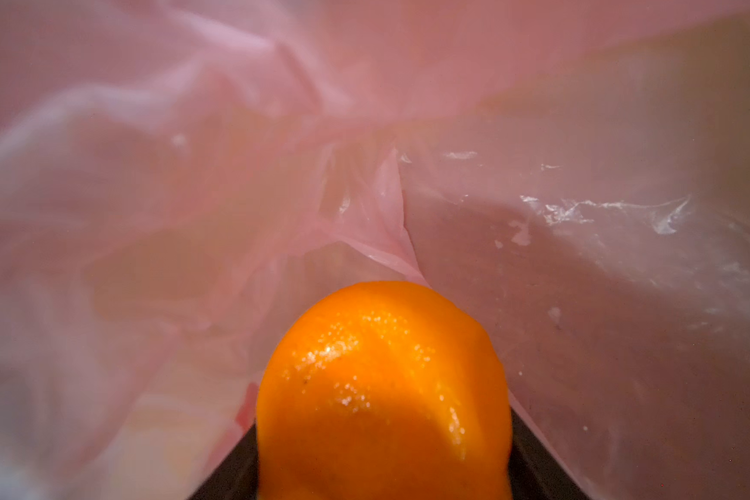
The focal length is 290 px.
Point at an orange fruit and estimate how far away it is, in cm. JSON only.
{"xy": [382, 394], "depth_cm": 6.4}
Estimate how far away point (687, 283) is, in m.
0.135
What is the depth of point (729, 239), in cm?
13.4
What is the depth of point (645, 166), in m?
0.157
